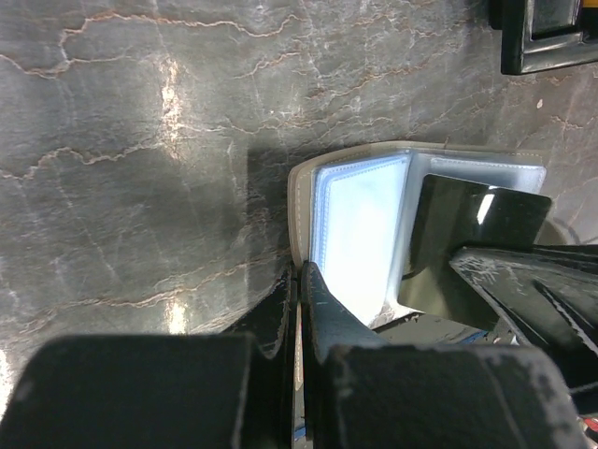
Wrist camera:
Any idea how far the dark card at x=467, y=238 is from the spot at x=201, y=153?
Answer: 12.9 centimeters
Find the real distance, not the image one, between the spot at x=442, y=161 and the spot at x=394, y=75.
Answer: 4.4 centimeters
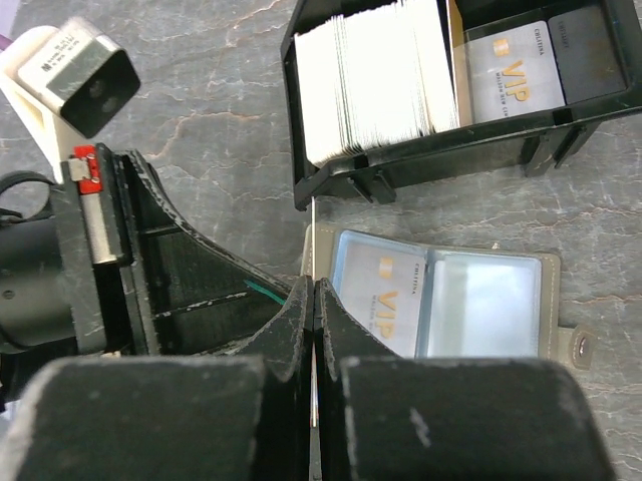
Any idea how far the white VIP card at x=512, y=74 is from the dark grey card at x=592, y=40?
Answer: 4.5 centimeters
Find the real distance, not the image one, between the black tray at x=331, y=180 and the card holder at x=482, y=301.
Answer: 12.0 centimeters
